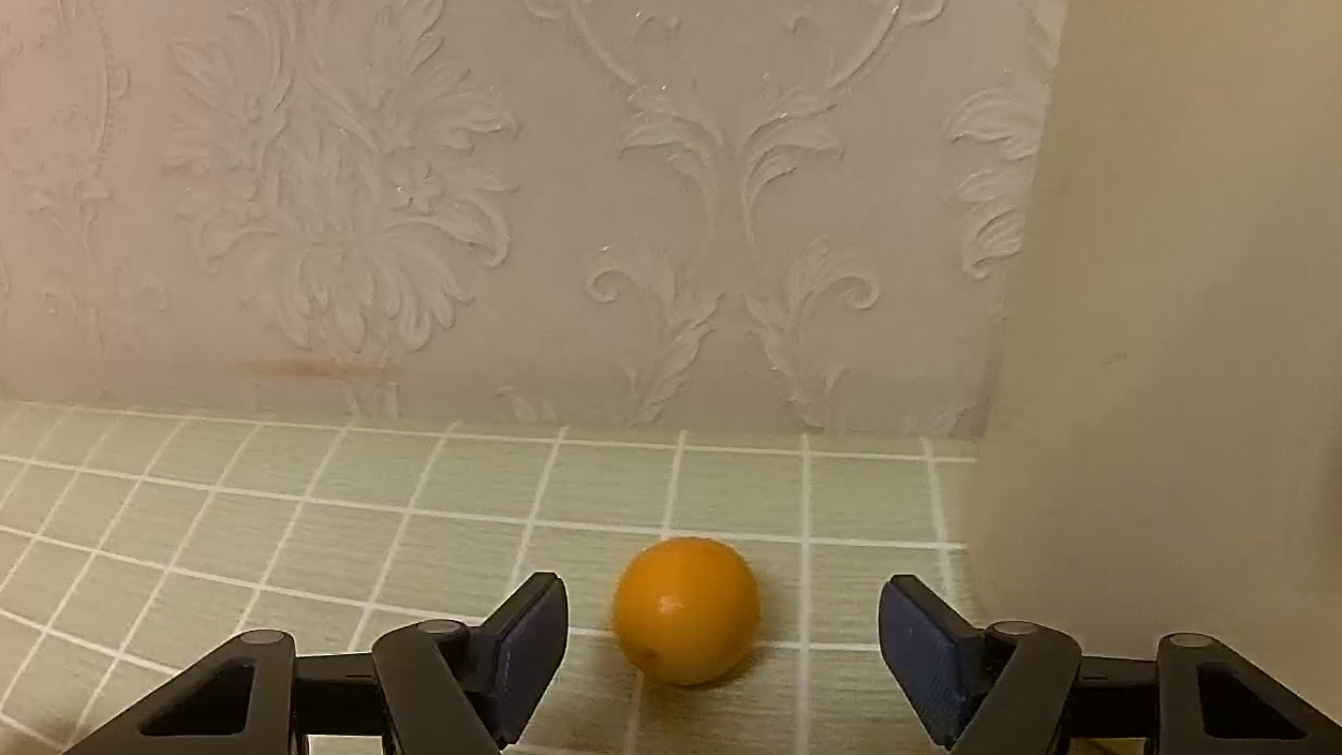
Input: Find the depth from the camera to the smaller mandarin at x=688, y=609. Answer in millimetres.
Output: Depth: 160 mm.
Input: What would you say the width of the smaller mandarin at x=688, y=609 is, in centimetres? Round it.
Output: That'd be about 3 cm.
